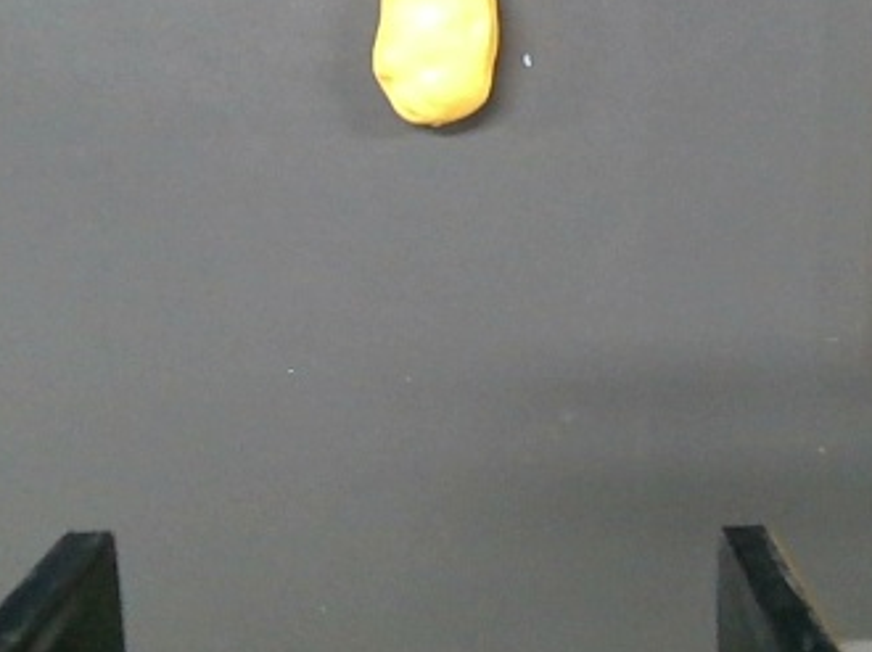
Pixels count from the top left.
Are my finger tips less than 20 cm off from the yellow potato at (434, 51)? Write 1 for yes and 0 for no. 0
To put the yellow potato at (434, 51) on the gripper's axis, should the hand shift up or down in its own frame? up
